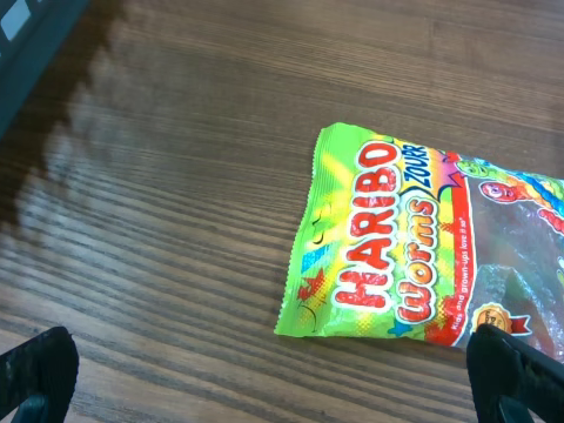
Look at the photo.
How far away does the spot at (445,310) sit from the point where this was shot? I'd say 6.8 inches.
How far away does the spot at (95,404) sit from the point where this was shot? I'd say 6.8 inches.
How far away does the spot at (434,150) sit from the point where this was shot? I'd say 9.0 inches.
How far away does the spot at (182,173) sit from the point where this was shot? I'd say 9.2 inches.
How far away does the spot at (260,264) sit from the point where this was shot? I'd say 8.3 inches.
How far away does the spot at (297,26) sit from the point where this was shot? I'd say 12.2 inches.
